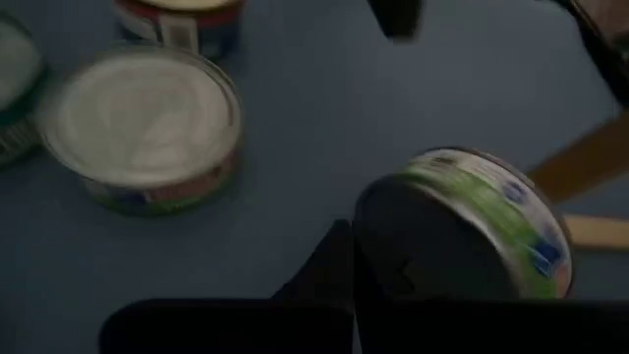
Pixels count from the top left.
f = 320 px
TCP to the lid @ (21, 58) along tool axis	6.1 centimeters
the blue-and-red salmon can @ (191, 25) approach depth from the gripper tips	10.8 centimeters
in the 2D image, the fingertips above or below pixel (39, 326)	above
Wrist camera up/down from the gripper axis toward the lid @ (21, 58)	up
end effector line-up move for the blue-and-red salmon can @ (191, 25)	left by 8.4 centimeters and up by 7.5 centimeters
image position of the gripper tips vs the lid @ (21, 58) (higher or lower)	lower
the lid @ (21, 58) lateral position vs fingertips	left by 14.8 centimeters
